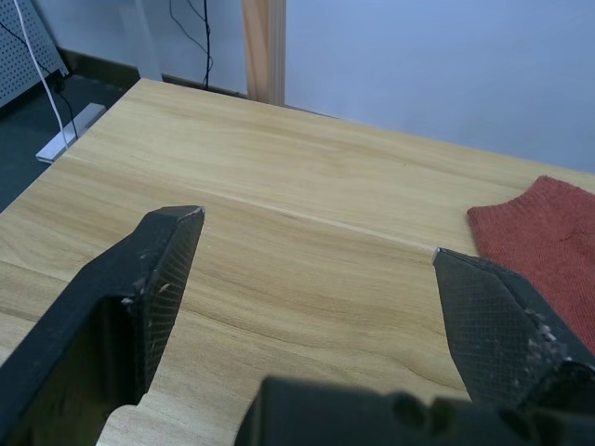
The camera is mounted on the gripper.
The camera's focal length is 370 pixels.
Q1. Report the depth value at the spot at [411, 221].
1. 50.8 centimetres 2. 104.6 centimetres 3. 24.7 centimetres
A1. 3

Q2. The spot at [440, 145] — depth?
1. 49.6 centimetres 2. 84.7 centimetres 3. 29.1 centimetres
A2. 3

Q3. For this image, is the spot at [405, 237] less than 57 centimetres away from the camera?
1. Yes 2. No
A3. 1

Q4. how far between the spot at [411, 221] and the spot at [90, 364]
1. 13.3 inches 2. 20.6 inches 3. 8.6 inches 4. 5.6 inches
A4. 3

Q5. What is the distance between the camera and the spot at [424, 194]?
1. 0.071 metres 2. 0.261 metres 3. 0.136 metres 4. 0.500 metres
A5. 2

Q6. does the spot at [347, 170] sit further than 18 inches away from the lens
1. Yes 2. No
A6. 2

